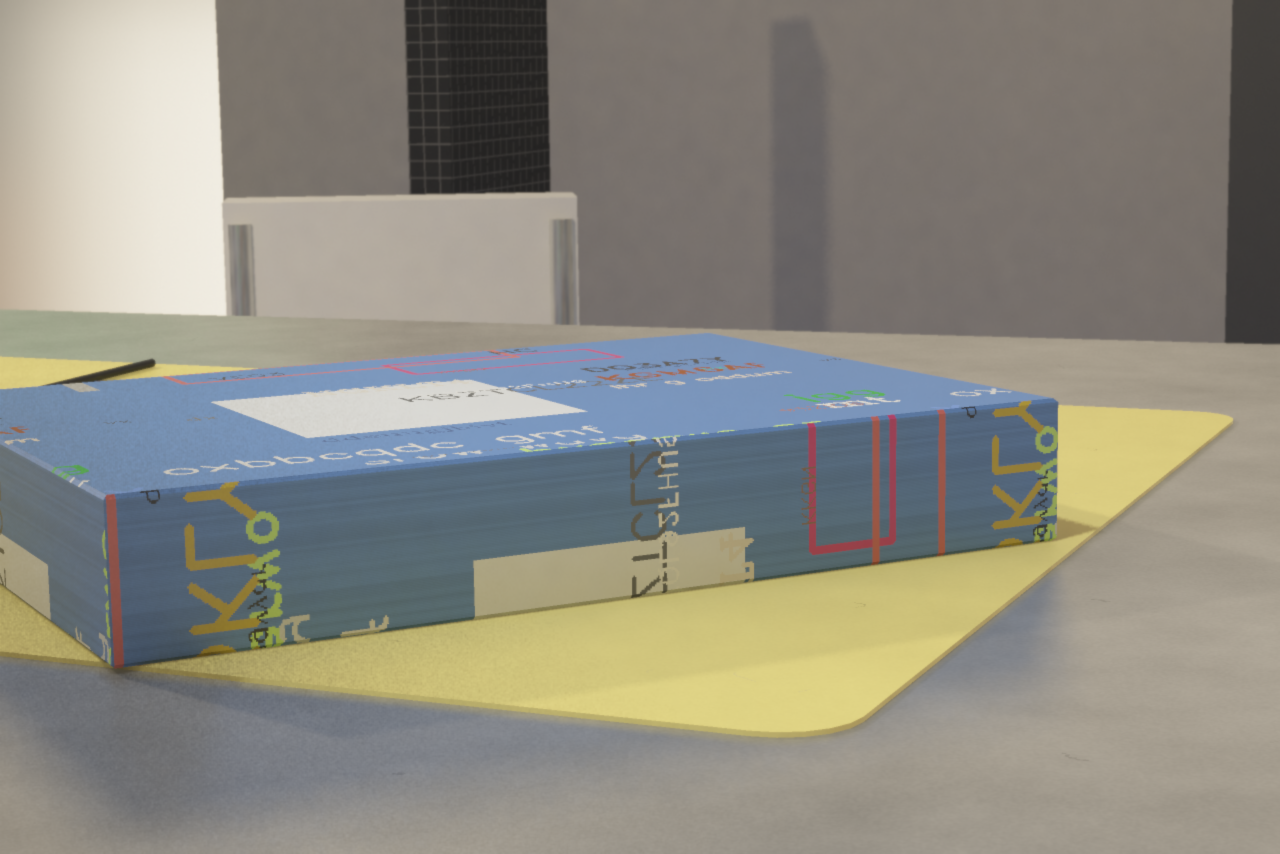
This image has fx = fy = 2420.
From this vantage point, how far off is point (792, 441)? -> I'd estimate 0.50 m.
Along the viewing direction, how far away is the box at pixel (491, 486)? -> It's roughly 0.47 m from the lens.
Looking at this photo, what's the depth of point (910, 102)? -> I'd estimate 4.76 m.
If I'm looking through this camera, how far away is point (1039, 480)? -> 0.53 m from the camera.
